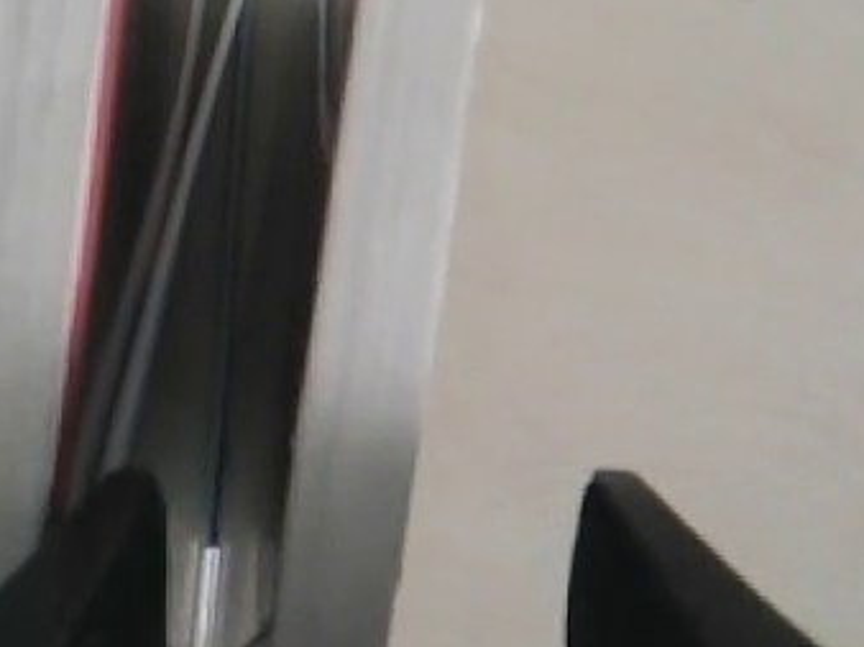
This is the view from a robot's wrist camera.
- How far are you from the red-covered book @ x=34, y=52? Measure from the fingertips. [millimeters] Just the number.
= 57
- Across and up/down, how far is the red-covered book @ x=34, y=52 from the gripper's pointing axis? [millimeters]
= 31 left / 47 up
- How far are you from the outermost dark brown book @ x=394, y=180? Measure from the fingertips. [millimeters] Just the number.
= 36
